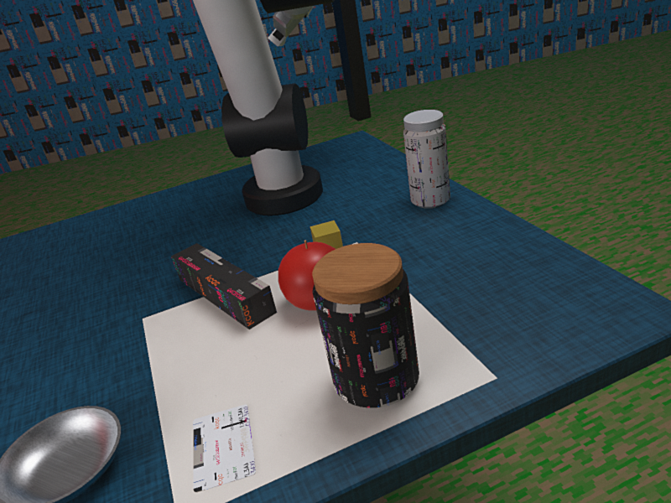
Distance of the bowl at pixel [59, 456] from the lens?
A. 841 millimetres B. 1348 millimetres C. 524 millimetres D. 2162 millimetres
C. 524 millimetres
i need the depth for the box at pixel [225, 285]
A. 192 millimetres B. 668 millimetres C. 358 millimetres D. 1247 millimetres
B. 668 millimetres
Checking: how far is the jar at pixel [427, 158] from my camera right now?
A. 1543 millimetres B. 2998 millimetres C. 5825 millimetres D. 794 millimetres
D. 794 millimetres
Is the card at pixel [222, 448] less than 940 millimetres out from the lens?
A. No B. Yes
B. Yes
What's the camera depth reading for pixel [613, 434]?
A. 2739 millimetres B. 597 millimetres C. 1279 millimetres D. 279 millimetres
C. 1279 millimetres
